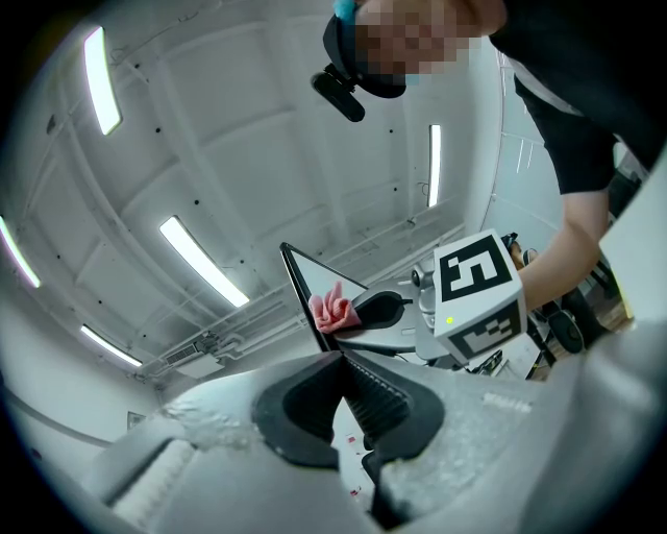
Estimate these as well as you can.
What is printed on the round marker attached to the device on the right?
The marker piece is a cube, not round; it has black-and-white patterns.
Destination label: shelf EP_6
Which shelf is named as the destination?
EP_6
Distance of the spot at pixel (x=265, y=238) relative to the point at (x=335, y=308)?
227 centimetres.
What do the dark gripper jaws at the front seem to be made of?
Black rubber or soft plastic
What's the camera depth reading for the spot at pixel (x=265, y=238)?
213 centimetres.
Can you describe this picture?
A fisheye view from a gripper shows its dark jaws in front, a pink cloth near another gripper with a black-and-white marker cube, and a person in a cap leaning over in a white room with ceiling lights.
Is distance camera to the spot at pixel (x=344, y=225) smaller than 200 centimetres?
No.
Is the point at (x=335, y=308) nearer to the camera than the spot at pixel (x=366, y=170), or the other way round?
The point at (x=335, y=308).
